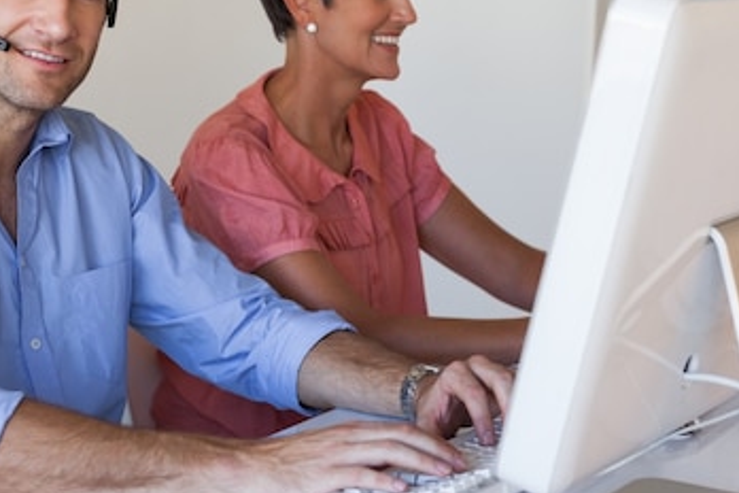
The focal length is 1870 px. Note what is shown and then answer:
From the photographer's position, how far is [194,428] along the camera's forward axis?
2380 mm

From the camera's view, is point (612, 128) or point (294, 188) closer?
point (612, 128)

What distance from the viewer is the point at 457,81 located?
4205mm

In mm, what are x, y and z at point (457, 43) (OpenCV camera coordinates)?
(198, -455, 4195)

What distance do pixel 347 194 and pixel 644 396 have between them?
1.18m

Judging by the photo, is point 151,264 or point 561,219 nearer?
point 561,219

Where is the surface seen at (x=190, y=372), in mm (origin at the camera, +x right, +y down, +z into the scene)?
(-212, 149, 2223)

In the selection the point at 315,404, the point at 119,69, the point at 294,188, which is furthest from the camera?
the point at 119,69

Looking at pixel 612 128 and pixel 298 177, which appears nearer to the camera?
pixel 612 128

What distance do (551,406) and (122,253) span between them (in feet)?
2.92

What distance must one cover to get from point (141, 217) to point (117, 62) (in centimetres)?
148

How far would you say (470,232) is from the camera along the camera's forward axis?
2.76 m

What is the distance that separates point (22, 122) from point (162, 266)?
249 millimetres

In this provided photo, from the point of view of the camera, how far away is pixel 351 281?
2.52m

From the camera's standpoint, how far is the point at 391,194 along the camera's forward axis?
8.85 feet

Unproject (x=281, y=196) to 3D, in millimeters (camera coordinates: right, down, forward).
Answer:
(-112, -64, 2383)

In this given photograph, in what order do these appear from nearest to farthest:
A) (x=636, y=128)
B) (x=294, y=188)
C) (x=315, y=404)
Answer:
1. (x=636, y=128)
2. (x=315, y=404)
3. (x=294, y=188)

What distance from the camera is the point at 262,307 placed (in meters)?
2.11

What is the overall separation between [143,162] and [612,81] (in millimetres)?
1045

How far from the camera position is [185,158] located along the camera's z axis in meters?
2.47

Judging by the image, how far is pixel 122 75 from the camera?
357cm

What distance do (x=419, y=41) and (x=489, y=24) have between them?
0.58 feet

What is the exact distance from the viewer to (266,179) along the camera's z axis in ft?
7.84
